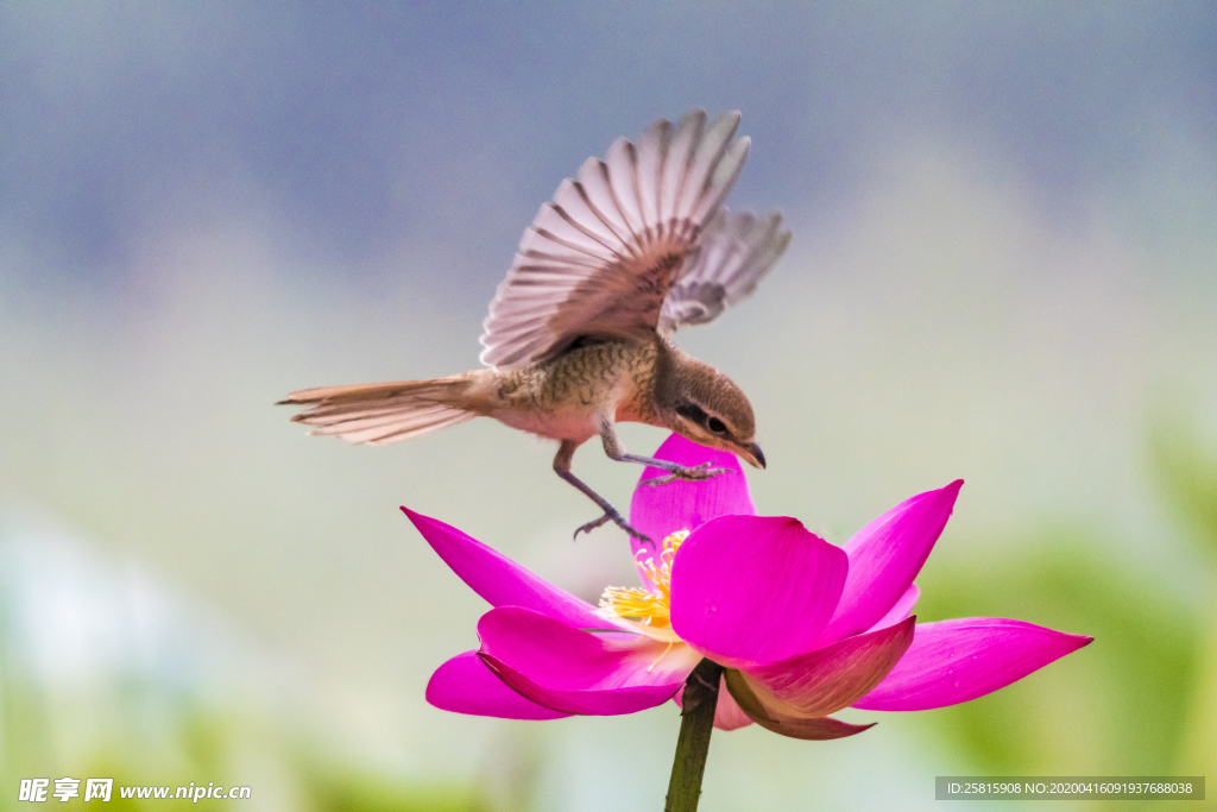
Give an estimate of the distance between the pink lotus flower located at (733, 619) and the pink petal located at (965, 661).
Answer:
8.1 cm
